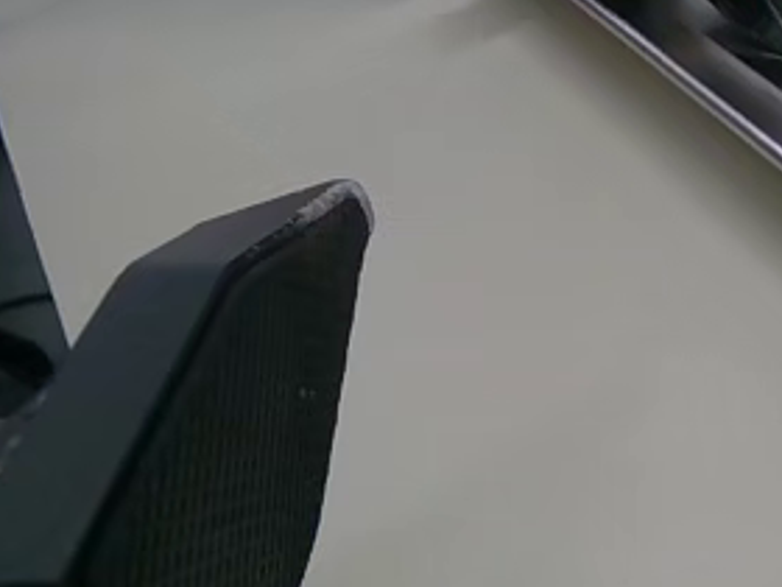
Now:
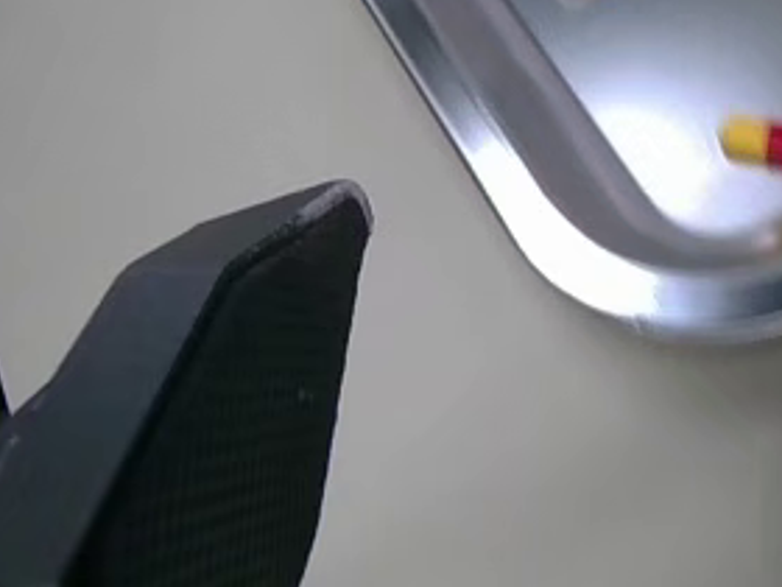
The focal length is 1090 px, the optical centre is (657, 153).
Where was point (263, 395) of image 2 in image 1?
on the gripper
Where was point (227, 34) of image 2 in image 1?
[434, 145]
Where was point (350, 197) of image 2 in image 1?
on the gripper
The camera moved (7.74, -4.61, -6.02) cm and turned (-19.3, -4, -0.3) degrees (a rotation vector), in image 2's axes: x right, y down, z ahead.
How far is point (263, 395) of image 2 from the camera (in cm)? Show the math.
In image 1: it moves with the camera, so can't triangulate
Depth by eye ≈ 7.5 cm
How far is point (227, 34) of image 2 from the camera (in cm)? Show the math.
In image 1: (434, 145)
Lens distortion: small
Without the rotation = (434, 145) rotated by (19.3, 4, 0.3) degrees = (503, -236)
Disparity in x = 503 − 227 = 276 px
Pixels from centre = 503 − 657 = -154 px
Depth = (focal length × move right − pixels from centre × move ahead) ÷ disparity = (1090 × 7.74 − (-154) × (-6.02)) ÷ 276 = (8436.6 − 927.08) ÷ 276 = 7509.52 ÷ 276 = 27.2 cm
